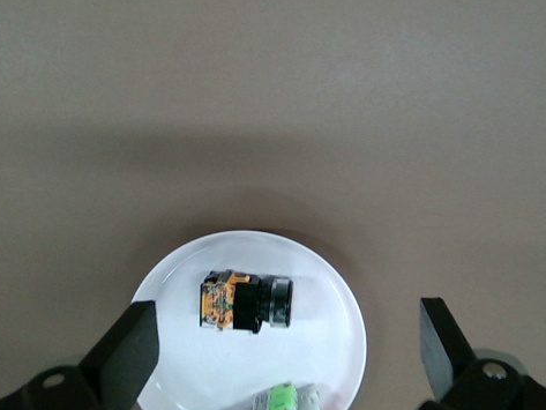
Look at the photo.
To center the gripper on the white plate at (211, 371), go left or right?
left
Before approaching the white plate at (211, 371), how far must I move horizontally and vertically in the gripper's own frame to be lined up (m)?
0.072 left, 0.143 down
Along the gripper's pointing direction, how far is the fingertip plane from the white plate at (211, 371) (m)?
0.177
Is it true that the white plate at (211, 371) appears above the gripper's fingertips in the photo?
no
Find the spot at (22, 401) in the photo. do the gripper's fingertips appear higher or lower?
higher
